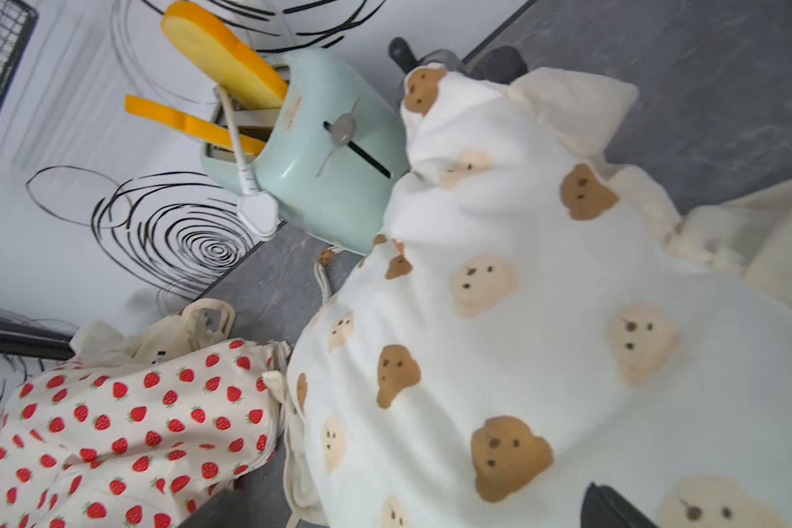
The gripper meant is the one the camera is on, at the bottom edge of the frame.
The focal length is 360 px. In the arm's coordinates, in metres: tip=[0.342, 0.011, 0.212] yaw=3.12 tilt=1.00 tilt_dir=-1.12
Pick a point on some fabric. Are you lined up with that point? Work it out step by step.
Fabric: at (526, 359)
Going straight down, the gripper lands at: (524, 487)
Gap right in the image ~ 0.005 m
Gap up in the image ~ 0.054 m
Image right, in the arm's axes = (cos(yaw), sin(yaw)) = (cos(3.12), sin(3.12)) = (-1.000, 0.022)
Image up, in the arm's axes = (-sin(yaw), cos(yaw)) = (-0.022, -1.000)
Move = gap right * image right + gap up * image up = 0.005 * (-1.000, 0.022) + 0.054 * (-0.022, -1.000) = (-0.006, -0.054) m
New position = tip + move = (0.342, 0.011) + (-0.006, -0.054) = (0.336, -0.043) m
Length of the move = sqrt((-0.006)**2 + (-0.054)**2) = 0.054 m
Lined up (within 0.02 m)? 0.054 >= 0.02, so no
